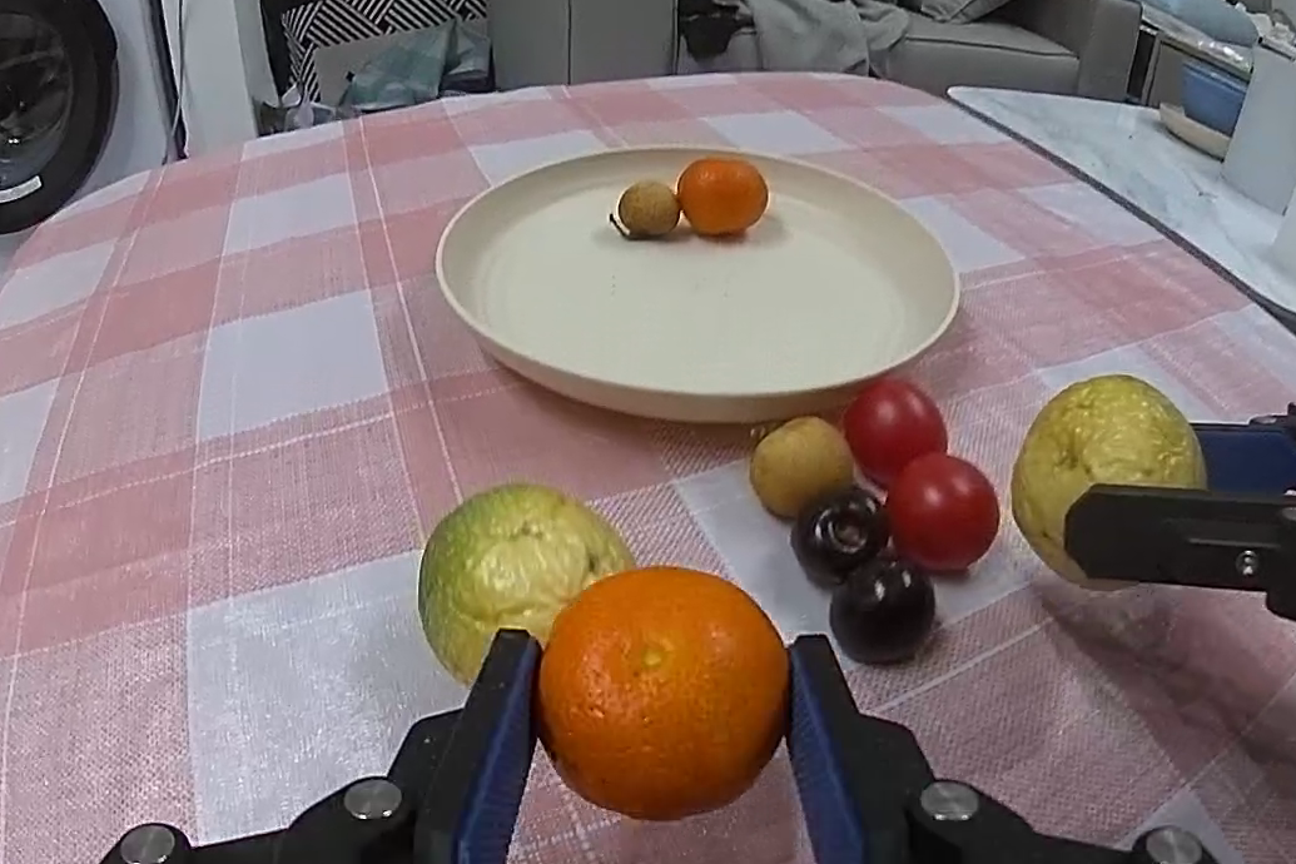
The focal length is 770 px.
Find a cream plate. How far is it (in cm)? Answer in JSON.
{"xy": [775, 321], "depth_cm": 28.5}
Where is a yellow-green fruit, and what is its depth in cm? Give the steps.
Position in the image: (517, 552)
Endpoints: (427, 639), (580, 504)
Size in the image = √((580 − 427)² + (639 − 504)²) = 204 px
Real size ≈ 4.2 cm
Depth = focal length × real size ÷ size in the image = 770 × 4.2 ÷ 204 = 15.9 cm
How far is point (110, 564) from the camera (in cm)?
19.0
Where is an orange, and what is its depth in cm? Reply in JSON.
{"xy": [664, 676], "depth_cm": 10.5}
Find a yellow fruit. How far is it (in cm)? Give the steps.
Position in the image: (803, 462)
Endpoints: (754, 490), (844, 439)
Size in the image = √((844 − 754)² + (490 − 439)²) = 103 px
Real size ≈ 2.8 cm
Depth = focal length × real size ÷ size in the image = 770 × 2.8 ÷ 103 = 20.9 cm
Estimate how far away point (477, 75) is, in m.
1.63
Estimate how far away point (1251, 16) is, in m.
1.89
